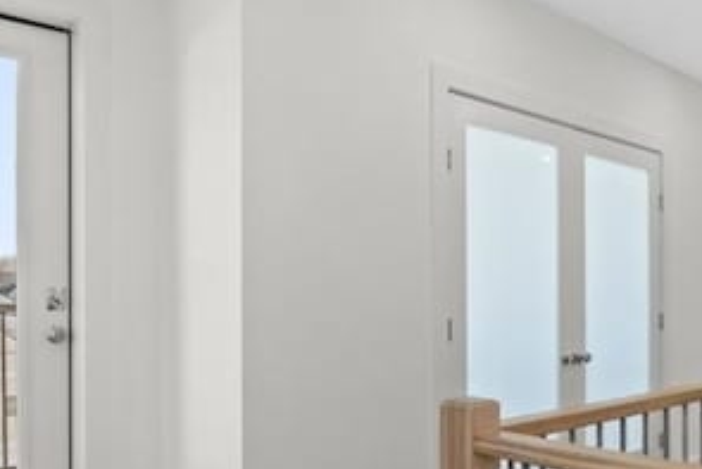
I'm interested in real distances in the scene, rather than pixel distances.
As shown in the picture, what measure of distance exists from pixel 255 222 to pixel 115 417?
998mm

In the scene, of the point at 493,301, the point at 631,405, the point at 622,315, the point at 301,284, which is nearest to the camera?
the point at 631,405

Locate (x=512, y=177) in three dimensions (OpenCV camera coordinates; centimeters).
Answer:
(78, -26, 327)

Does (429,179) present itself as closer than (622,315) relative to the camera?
Yes

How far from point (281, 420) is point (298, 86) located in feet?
3.83

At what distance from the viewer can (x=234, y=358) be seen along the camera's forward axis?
2.38 meters

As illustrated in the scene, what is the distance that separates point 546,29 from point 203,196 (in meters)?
1.95

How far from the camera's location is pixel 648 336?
3924 millimetres

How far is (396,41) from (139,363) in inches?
64.0

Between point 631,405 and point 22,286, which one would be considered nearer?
point 631,405

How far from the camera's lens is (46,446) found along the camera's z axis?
2.70m

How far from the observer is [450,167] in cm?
299

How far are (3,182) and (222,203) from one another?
2.76 feet

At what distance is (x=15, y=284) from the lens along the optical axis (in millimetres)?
2711

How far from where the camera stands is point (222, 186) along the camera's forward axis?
2515mm

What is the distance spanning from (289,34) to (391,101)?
19.1 inches

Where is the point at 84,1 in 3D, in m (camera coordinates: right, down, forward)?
(-0.97, -0.85, 2.82)

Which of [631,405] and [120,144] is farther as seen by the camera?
[120,144]

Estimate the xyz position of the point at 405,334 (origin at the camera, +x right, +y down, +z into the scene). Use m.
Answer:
(0.23, 0.40, 2.75)

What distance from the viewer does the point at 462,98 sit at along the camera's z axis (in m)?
3.08

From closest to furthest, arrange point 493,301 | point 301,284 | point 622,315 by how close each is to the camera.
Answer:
1. point 301,284
2. point 493,301
3. point 622,315

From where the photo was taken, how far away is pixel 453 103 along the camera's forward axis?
9.95 feet

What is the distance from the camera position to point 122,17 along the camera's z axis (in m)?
2.91
